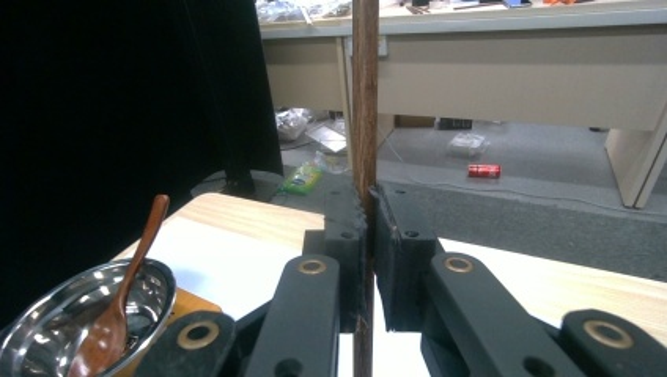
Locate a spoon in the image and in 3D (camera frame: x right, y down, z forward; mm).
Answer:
(118, 307), at (-190, 104, 300)

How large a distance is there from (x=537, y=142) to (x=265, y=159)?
149.8 cm

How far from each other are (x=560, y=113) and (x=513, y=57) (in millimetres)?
290

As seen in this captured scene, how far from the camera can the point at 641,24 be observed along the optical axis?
1.053 m

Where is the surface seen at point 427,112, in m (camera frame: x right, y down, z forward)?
(0.416, -0.343, 1.522)

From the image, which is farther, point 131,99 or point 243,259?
point 131,99

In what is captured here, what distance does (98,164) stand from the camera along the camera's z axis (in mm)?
1189

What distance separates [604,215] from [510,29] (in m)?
0.823

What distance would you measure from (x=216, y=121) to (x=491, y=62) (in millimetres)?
1135

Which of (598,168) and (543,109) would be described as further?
(598,168)

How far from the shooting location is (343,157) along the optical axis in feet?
6.408

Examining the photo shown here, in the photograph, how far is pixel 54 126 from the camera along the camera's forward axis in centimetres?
105.0

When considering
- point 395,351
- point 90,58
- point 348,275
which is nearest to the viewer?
point 348,275

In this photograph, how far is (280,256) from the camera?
15.10 inches

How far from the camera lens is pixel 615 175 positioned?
5.060 feet

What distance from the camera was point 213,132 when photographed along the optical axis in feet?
5.230

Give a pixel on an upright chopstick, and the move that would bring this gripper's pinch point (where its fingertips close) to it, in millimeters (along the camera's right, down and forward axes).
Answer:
(362,95), offset (-1, -31, -23)

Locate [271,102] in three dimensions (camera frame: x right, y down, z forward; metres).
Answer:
(-0.250, -0.347, 1.374)

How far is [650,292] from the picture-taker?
31.1 cm
